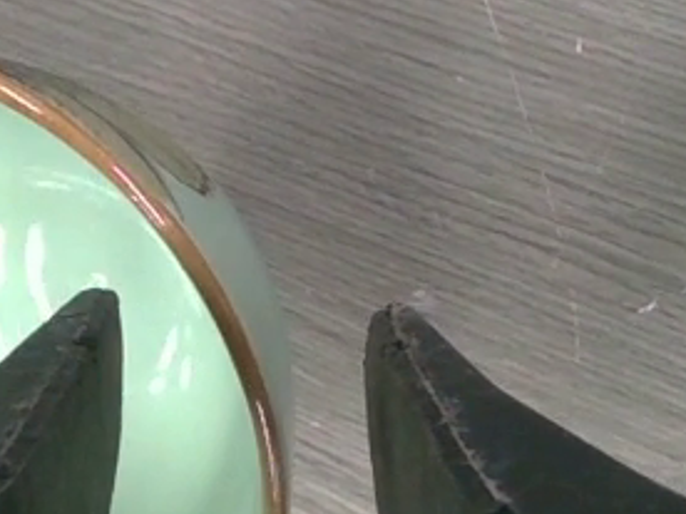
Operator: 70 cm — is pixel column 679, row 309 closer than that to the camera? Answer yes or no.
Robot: Yes.
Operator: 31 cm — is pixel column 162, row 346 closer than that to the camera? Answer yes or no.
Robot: Yes.
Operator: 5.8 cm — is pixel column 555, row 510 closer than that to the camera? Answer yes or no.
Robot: No.
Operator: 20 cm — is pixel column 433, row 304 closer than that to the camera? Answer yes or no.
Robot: No.
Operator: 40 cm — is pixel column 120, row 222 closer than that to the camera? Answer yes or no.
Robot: Yes.
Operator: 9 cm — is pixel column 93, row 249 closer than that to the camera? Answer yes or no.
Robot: No.
